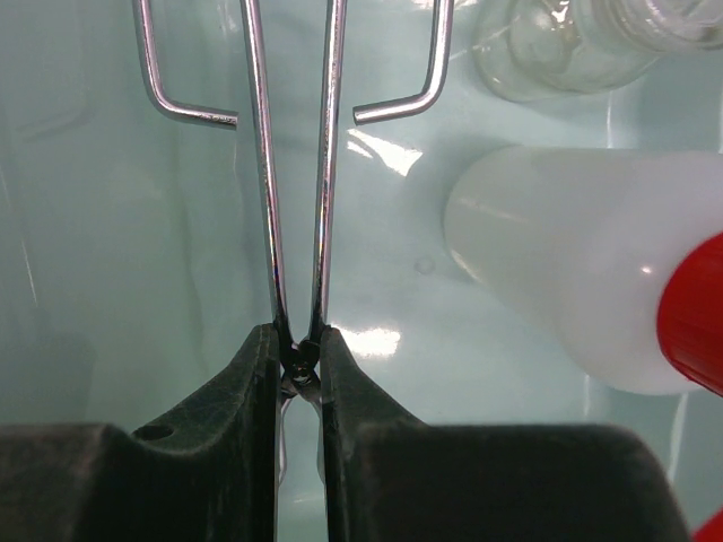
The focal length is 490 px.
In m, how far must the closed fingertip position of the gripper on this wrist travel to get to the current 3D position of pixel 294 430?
0.097

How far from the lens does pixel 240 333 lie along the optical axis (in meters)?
0.212

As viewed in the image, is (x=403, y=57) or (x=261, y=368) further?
(x=403, y=57)

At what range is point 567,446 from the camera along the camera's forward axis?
3.4 cm

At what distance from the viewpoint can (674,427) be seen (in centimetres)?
20.2

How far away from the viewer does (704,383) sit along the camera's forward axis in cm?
9.8

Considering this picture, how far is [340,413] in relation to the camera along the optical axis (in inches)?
3.15

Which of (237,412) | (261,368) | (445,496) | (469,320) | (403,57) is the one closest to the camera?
(445,496)

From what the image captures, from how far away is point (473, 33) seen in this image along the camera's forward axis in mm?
189

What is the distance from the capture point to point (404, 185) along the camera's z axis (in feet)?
0.662

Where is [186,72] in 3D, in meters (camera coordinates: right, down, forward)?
(-0.067, -0.076, 0.183)

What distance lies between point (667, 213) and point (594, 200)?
0.053 feet

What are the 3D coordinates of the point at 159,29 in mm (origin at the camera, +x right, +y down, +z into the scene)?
(-76, -91, 177)

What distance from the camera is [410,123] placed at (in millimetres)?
195

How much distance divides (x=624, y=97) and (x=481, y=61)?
0.192ft

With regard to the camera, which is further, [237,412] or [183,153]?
[183,153]

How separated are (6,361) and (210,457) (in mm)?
45

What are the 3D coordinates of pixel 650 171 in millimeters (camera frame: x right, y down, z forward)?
(64, -22, 115)

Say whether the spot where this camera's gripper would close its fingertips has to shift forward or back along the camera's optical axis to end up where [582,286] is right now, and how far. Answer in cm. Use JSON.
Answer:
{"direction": "back", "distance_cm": 3.3}

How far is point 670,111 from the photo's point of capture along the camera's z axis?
0.188 m

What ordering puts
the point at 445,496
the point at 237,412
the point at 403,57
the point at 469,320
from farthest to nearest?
1. the point at 469,320
2. the point at 403,57
3. the point at 237,412
4. the point at 445,496

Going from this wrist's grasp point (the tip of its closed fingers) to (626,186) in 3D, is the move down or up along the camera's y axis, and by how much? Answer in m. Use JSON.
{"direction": "up", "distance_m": 0.038}

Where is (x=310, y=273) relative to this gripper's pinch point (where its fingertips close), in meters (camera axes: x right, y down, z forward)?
(-0.004, -0.019, 0.060)

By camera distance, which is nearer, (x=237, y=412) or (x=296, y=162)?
(x=237, y=412)

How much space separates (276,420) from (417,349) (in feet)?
0.385

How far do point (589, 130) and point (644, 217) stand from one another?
0.111m

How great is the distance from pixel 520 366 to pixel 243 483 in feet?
0.599
